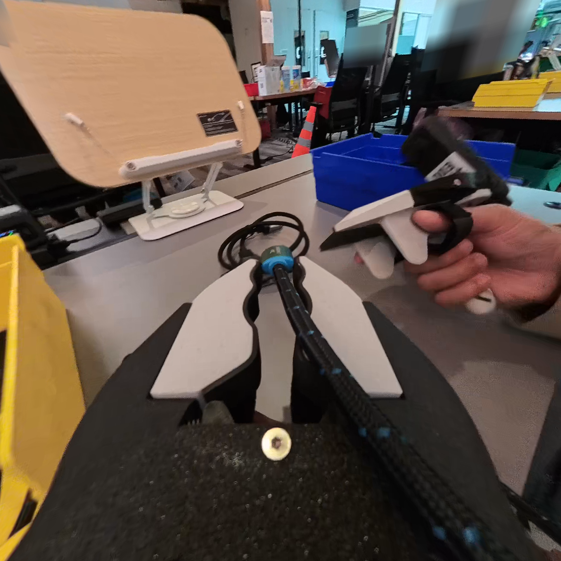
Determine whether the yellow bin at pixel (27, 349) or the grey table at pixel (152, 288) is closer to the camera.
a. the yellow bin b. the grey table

a. the yellow bin

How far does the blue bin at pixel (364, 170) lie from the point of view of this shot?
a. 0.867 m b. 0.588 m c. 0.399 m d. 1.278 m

c. 0.399 m

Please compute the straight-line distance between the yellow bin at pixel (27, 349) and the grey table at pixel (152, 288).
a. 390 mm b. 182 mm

b. 182 mm

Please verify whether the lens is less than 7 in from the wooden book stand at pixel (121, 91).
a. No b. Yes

a. No

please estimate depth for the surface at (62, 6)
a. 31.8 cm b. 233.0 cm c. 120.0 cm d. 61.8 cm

a. 31.8 cm

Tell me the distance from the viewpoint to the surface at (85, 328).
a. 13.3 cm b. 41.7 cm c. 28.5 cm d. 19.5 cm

c. 28.5 cm

